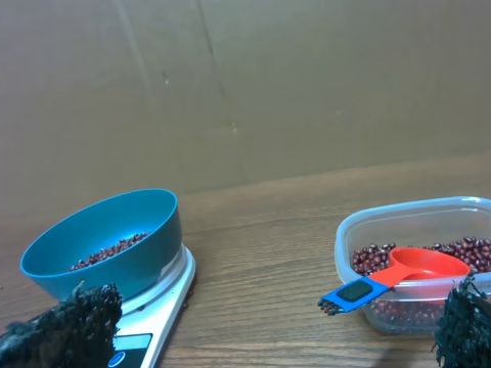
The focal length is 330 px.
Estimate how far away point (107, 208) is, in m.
0.438
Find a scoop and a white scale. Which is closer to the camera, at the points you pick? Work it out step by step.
Scoop: at (419, 264), depth ≈ 28.2 cm
White scale: at (150, 311), depth ≈ 34.7 cm
Compare the depths: 28.2 < 34.7
Closer to the camera: scoop
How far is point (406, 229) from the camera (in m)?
0.342
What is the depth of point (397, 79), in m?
0.546
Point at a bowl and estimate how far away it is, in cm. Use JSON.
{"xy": [139, 211], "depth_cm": 44.5}
